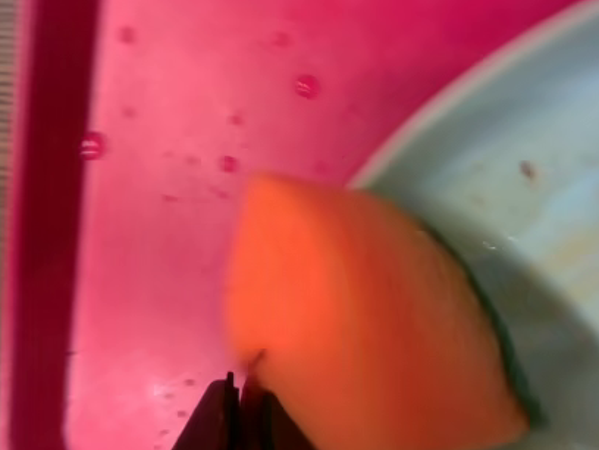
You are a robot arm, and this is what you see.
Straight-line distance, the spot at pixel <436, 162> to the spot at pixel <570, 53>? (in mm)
About 32 mm.
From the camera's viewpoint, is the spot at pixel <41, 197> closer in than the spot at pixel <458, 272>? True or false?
False.
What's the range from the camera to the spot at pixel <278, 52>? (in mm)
About 116 mm.
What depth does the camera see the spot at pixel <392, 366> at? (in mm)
About 99 mm.
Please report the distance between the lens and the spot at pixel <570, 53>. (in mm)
About 101 mm.
